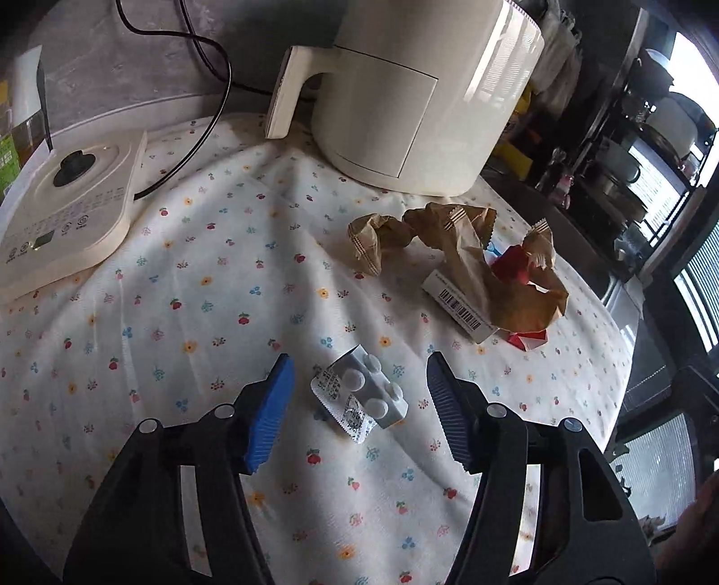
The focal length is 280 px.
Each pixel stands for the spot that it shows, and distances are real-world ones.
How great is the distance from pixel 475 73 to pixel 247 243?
0.246 m

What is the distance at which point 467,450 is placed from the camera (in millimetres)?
66

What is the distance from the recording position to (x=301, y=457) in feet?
0.370

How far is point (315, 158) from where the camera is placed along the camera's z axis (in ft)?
0.896

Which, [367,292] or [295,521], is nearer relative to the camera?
[295,521]

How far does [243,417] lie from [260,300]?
98 mm

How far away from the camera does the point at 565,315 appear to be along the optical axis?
25.1 cm

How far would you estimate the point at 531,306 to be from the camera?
0.529 ft

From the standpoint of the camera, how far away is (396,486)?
0.115m

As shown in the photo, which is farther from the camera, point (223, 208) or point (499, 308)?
point (223, 208)

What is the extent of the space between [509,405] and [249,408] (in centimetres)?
17.0

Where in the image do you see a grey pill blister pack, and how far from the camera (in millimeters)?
(359,394), 124 millimeters

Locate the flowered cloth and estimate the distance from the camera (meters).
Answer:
[188,315], 0.142 meters

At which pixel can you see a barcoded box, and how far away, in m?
[458, 306], 0.186 m

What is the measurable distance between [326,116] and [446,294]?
0.728 feet

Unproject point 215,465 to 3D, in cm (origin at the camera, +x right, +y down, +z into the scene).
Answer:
(-3.7, 4.5, 5.3)

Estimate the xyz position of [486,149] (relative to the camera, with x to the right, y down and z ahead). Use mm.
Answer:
(149, -163, 270)

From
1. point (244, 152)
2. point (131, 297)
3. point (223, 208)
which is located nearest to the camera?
point (131, 297)

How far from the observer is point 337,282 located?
19.0cm

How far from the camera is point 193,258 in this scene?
0.544 ft

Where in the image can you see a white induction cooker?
[67, 211]
